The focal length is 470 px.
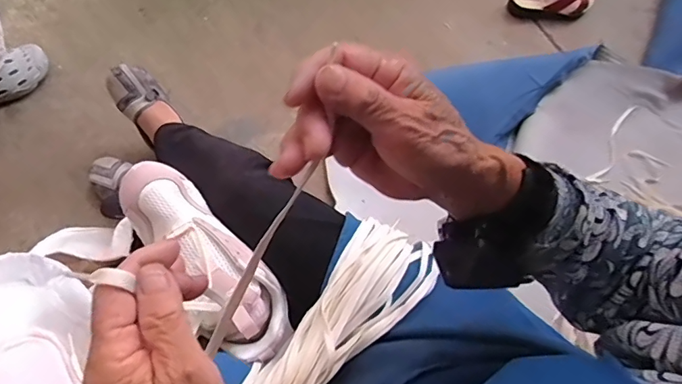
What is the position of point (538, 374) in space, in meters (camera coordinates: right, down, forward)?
(0.134, 0.125, 0.347)

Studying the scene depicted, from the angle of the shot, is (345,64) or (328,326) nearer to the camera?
(345,64)

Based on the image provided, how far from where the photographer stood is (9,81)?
2.974ft

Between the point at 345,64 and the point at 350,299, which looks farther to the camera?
the point at 350,299

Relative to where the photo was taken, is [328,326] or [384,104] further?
[328,326]

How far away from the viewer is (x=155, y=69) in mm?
1014

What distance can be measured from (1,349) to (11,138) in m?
0.671

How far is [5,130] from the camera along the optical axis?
0.901 meters

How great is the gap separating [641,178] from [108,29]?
4.065 feet

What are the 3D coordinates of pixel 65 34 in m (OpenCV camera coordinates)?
(-0.648, -0.370, 1.045)

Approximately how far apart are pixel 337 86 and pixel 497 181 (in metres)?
0.117

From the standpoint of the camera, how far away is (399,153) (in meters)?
0.258

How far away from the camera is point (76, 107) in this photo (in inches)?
37.40

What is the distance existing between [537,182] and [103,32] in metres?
1.084

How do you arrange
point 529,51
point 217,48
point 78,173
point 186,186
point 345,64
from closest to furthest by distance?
point 345,64, point 186,186, point 78,173, point 217,48, point 529,51

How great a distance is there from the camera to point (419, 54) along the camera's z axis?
4.235ft

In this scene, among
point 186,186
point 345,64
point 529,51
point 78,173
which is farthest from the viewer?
point 529,51

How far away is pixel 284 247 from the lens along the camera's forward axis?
1.728 feet

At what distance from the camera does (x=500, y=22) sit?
4.120 ft

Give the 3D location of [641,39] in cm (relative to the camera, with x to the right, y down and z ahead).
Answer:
(80.0, -41.1, 134.2)

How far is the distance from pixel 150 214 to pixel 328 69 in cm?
32.5

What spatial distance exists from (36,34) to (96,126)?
0.326 metres

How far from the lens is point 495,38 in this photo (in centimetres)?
120.5
